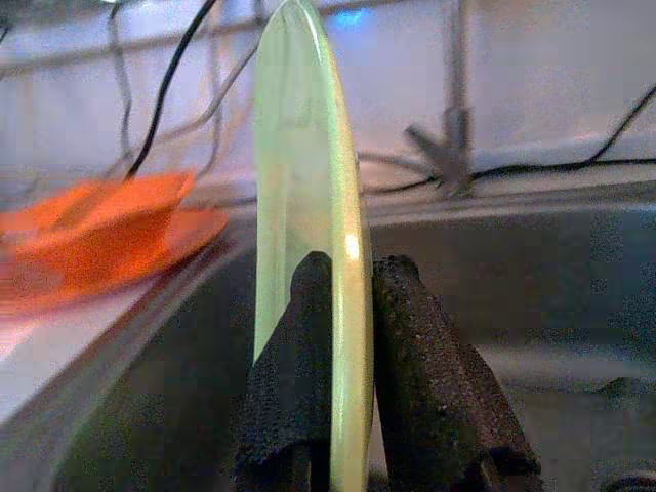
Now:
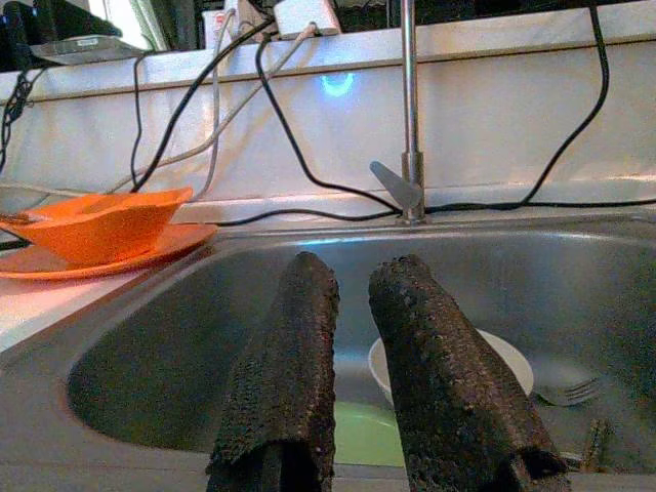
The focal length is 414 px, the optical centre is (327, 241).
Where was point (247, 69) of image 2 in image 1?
[246, 13]
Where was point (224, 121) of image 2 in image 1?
[224, 86]
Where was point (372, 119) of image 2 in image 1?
[404, 67]
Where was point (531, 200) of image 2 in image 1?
[601, 158]
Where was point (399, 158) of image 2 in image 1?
[439, 118]
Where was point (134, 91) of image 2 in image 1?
[114, 53]
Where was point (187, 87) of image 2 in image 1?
[175, 44]
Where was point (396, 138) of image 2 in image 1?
[433, 90]
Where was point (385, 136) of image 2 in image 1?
[421, 88]
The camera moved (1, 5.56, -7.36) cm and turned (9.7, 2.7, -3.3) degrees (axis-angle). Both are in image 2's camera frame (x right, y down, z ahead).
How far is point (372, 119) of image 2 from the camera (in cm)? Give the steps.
Same point in image 1: (404, 67)
Lens distortion: small
With the camera's turn undone = (404, 67) rotated by (-9.7, -2.7, 3.3) degrees = (388, 149)
Disparity in y = 149 - 119 = 30 px
Pixels from centre = 149 - 241 = -92 px
Depth = (focal length × move down - pixels from centre × move ahead) / disparity = (414 × 5.56 - (-92) × (-7.36)) / 30 = (2301.84 - 677.12) / 30 = 1624.72 / 30 = 54.2 cm
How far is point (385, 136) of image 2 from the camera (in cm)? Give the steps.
Same point in image 1: (421, 88)
Lens distortion: small
With the camera's turn undone = (421, 88) rotated by (-9.7, -2.7, 3.3) degrees = (403, 169)
Disparity in y = 169 - 136 = 33 px
Pixels from centre = 169 - 241 = -72 px
Depth = (focal length × move down - pixels from centre × move ahead) / disparity = (414 × 5.56 - (-72) × (-7.36)) / 33 = (2301.84 - 529.92) / 33 = 1771.92 / 33 = 53.7 cm
